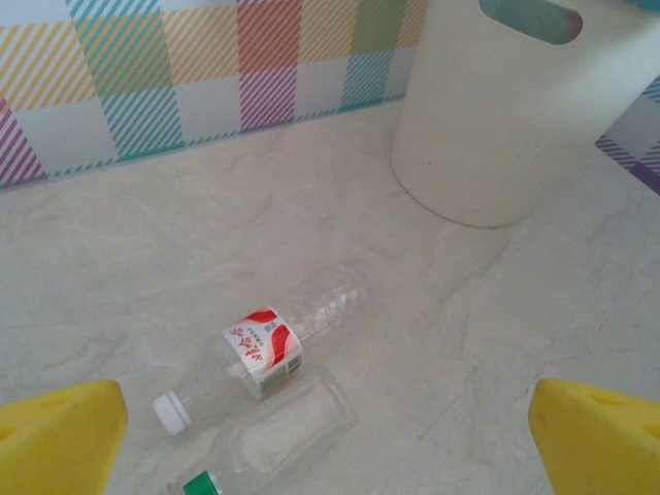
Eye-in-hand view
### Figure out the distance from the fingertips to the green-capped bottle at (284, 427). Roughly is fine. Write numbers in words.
Twenty-four centimetres.

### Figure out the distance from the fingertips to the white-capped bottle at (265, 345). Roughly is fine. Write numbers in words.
Twenty-five centimetres.

